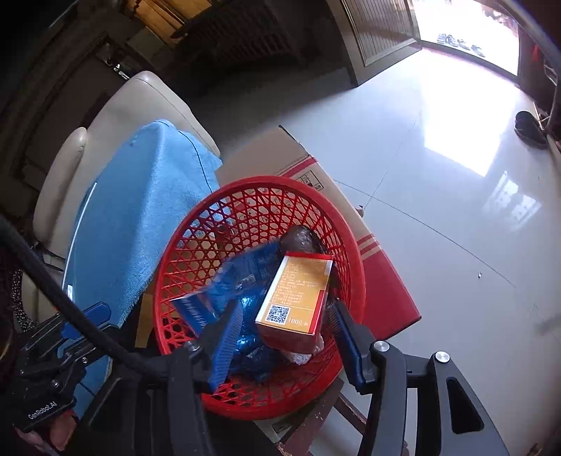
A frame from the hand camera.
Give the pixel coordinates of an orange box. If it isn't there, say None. 298,298
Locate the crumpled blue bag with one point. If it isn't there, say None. 251,347
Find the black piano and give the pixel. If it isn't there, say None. None
